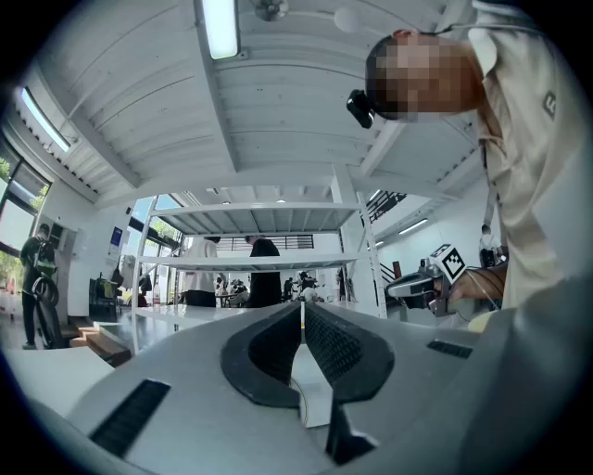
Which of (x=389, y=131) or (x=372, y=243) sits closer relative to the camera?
(x=372, y=243)

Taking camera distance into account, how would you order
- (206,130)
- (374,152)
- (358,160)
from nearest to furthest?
1. (206,130)
2. (374,152)
3. (358,160)

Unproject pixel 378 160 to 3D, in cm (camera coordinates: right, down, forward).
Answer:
(106.3, -100.5, 158.6)

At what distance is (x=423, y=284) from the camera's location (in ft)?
0.738

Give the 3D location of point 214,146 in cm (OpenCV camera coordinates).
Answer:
(-105.0, -112.8, 141.5)

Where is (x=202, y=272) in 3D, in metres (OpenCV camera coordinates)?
(-1.039, 0.389, 1.316)

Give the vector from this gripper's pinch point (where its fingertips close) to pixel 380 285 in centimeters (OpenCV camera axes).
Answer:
(58.5, 30.2, 79.2)

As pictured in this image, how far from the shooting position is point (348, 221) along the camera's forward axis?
154.6 centimetres

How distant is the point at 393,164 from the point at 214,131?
8.002ft

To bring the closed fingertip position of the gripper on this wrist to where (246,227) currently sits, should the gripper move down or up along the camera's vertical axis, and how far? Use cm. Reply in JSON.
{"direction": "up", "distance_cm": 14.3}

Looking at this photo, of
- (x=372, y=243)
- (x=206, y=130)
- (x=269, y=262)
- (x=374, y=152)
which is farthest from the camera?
(x=374, y=152)

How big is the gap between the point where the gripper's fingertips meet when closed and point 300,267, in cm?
136.1

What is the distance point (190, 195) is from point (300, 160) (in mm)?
5593

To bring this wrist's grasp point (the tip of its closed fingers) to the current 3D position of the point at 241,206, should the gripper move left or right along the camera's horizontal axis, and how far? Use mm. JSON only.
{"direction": "left", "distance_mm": 438}

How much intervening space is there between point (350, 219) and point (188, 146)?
7.292 ft

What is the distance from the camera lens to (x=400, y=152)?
62.02 inches

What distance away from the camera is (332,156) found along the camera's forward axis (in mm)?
1741

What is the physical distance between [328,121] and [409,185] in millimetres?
1875

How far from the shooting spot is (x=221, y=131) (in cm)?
109.1

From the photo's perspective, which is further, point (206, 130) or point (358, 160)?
point (358, 160)

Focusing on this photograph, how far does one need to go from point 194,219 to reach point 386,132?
2265mm

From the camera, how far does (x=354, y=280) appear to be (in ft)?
4.632

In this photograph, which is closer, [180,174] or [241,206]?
[241,206]

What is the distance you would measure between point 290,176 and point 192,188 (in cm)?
146.2

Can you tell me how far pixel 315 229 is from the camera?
1.596 m

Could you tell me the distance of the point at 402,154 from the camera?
1603 mm

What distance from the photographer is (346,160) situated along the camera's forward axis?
71.55 inches
